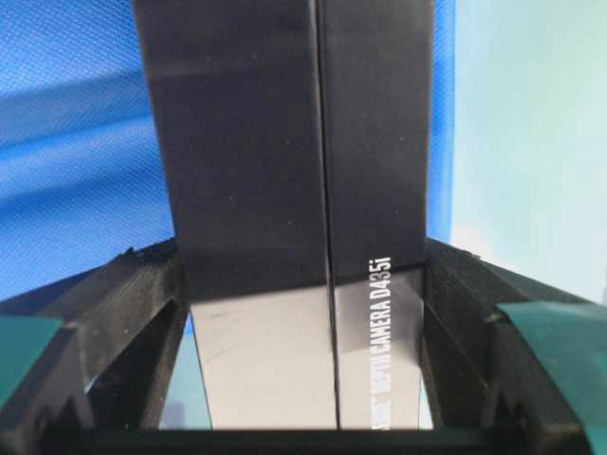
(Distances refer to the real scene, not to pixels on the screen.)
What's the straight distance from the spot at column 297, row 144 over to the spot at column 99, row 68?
~88 mm

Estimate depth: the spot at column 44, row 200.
That's 205 mm.

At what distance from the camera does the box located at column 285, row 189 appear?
It's roughly 123 mm from the lens.

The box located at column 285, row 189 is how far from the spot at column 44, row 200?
Estimated: 117 mm.

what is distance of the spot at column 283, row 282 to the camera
Depth: 130 mm.

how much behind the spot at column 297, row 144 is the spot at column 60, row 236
91 mm, approximately.

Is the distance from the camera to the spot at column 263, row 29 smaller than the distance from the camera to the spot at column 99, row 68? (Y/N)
Y

